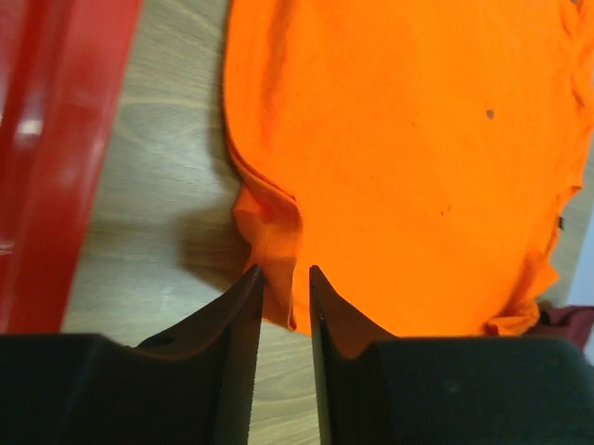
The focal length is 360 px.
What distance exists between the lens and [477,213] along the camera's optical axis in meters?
0.378

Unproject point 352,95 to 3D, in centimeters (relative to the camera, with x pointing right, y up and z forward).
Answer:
(3.5, 8.6, 23.8)

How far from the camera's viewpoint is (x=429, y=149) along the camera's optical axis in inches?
11.84

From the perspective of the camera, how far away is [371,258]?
0.927 ft

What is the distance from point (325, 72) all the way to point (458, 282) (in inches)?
10.76

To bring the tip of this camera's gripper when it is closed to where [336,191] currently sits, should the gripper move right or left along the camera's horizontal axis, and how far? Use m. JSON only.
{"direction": "right", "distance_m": 0.031}

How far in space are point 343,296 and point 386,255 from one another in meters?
0.052

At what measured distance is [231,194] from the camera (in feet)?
0.648

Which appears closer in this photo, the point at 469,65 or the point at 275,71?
the point at 275,71

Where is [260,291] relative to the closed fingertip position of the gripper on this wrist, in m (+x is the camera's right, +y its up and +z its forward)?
(-0.008, -0.005, -0.018)

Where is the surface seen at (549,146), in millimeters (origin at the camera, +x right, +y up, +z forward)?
(326, 106, 468)

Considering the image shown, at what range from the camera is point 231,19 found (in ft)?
0.576

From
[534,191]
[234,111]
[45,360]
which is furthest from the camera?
[534,191]

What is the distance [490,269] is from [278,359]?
0.999ft

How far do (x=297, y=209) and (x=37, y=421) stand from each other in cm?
16.9

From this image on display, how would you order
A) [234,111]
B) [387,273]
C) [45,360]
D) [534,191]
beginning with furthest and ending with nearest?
[534,191]
[387,273]
[234,111]
[45,360]

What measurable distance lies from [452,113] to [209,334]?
1.005 feet

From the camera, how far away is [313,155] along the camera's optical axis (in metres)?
0.227

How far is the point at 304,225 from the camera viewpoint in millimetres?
232

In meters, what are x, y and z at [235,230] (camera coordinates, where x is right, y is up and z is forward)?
(-0.036, -0.002, 0.203)

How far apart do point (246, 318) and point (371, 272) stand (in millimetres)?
200

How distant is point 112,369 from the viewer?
0.036 meters

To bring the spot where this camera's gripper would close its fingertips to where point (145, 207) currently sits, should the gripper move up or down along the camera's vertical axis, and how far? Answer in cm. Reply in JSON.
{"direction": "up", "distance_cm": 2.8}

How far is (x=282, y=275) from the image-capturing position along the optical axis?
17.9cm

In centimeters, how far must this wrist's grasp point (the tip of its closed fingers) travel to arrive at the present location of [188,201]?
6.7

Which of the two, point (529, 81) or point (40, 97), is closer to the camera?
point (40, 97)

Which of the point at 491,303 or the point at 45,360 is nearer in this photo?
the point at 45,360
